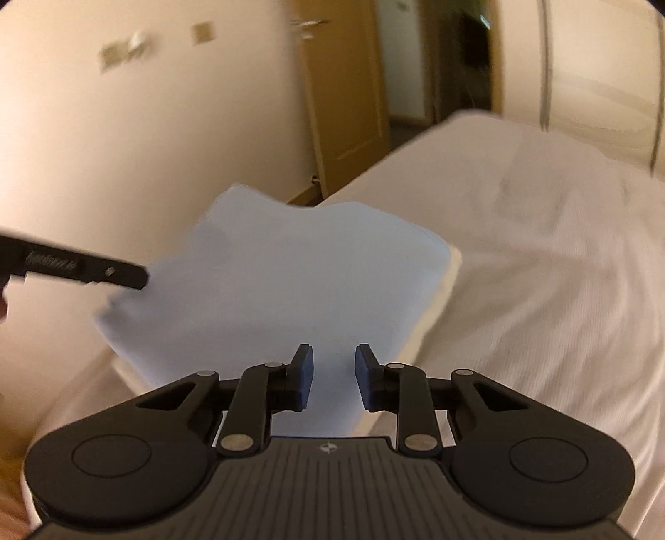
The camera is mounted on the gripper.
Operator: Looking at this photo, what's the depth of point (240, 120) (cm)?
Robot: 127.9 centimetres from the camera.
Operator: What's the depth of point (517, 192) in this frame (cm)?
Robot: 44.1 centimetres or so.
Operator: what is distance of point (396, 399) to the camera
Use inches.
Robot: I'd say 3.7 inches.
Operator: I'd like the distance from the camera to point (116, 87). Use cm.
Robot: Around 73.7 centimetres.
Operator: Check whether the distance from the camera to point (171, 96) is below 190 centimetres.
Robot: Yes
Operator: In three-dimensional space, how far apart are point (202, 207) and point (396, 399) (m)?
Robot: It's about 1.382 metres.
